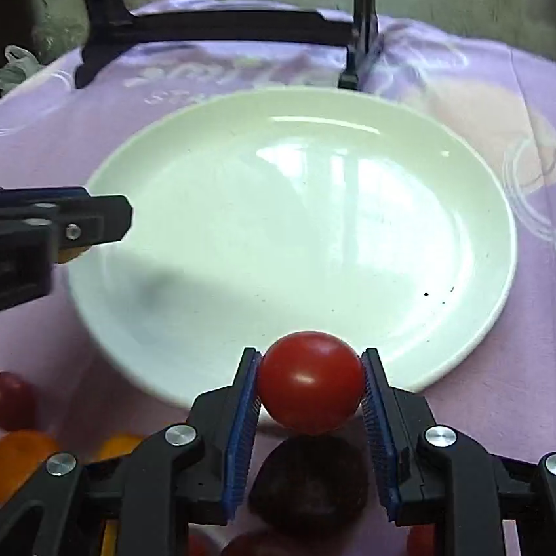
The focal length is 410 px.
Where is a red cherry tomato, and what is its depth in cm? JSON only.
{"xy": [311, 380], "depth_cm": 10.0}
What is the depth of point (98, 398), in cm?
17.3
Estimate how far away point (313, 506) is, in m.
0.130
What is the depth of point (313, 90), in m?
0.300
